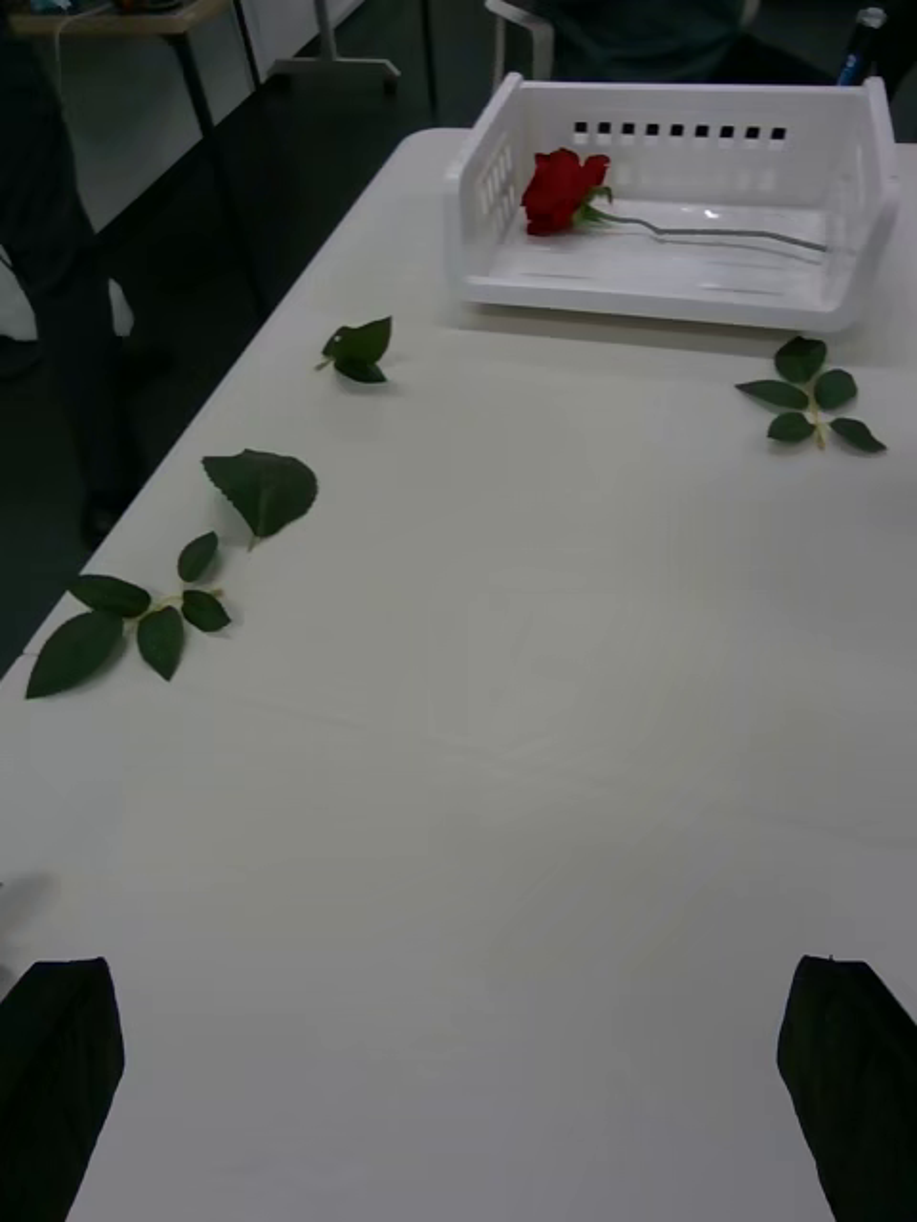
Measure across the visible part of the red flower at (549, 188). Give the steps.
True size ~ 5.9 cm
Endpoints: (529, 182), (583, 200)
Apparent size = sqrt((583 - 529)**2 + (200 - 182)**2) = 57 px
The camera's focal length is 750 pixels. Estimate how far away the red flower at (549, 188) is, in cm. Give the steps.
Depth = focal length * true size / apparent size = 750 * 5.9 / 57 = 77.6 cm
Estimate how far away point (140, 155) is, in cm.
257.2
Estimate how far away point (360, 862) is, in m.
0.406
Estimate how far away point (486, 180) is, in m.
0.718
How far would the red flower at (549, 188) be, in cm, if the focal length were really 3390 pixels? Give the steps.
Depth = focal length * true size / apparent size = 3390 * 5.9 / 57 = 350.9 cm
